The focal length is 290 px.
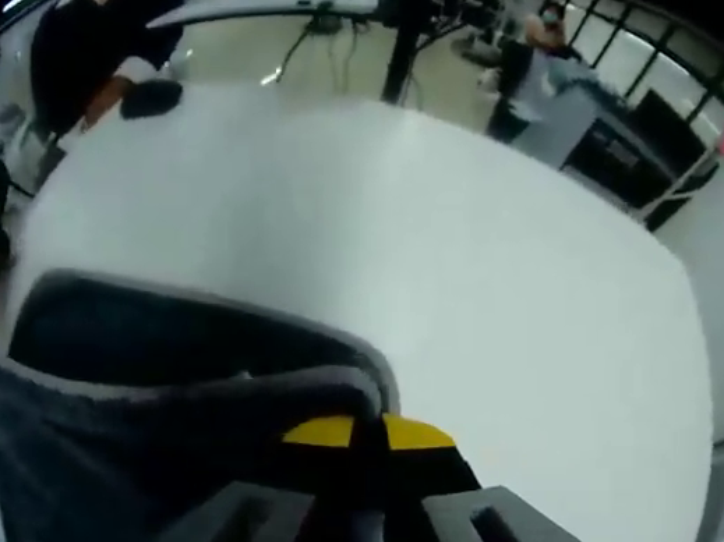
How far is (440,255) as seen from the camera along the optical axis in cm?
23.0

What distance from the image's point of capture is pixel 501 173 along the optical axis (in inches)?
12.20

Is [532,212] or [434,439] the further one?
[532,212]

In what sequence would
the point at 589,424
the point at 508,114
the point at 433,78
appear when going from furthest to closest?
the point at 433,78 > the point at 508,114 > the point at 589,424

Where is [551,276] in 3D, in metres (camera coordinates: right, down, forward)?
(0.186, 0.004, 0.248)

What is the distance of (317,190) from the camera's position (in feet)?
0.78

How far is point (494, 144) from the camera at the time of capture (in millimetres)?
340

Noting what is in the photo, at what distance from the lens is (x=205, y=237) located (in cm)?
19.9

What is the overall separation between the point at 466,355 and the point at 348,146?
218 mm

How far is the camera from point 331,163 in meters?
0.26

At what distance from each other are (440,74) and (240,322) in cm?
312.9

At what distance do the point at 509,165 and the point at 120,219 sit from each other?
426 mm

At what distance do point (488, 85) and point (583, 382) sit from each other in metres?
2.80

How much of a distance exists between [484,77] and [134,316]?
9.956 ft

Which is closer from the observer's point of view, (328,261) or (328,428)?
(328,428)

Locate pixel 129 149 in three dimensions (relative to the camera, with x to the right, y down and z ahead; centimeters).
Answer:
(-25.6, -13.7, 23.0)

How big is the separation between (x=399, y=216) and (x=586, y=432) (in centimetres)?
25.9

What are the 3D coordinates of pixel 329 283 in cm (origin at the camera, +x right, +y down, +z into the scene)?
(-2.2, 0.9, 20.1)

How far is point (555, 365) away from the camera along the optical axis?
0.20m

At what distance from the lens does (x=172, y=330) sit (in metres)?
0.15

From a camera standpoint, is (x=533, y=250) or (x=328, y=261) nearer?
(x=328, y=261)

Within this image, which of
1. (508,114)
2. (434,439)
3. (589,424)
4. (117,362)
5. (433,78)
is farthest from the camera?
(433,78)

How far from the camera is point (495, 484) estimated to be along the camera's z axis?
149 mm
